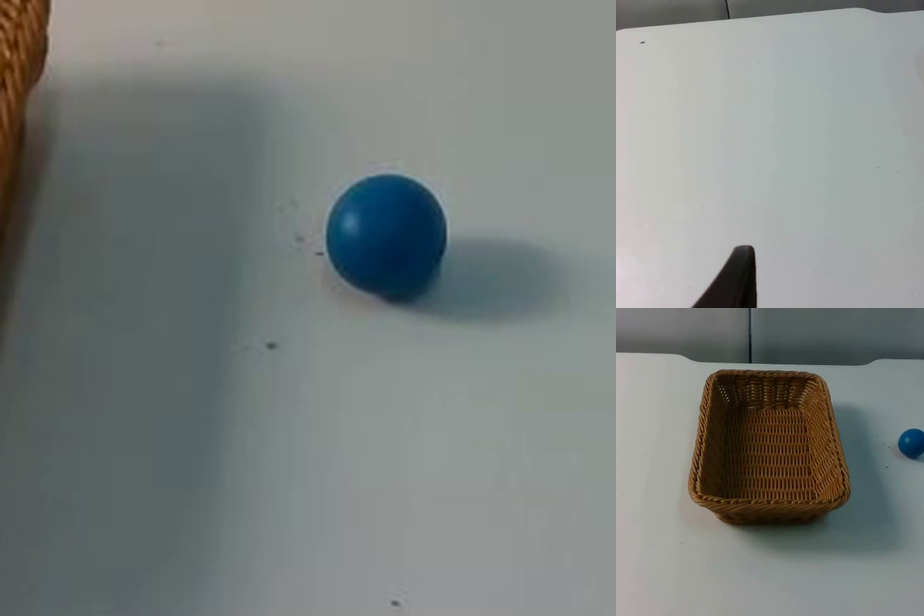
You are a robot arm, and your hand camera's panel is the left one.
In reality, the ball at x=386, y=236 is 4.2 centimeters wide.
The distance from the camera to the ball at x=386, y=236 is 49.8 centimeters.
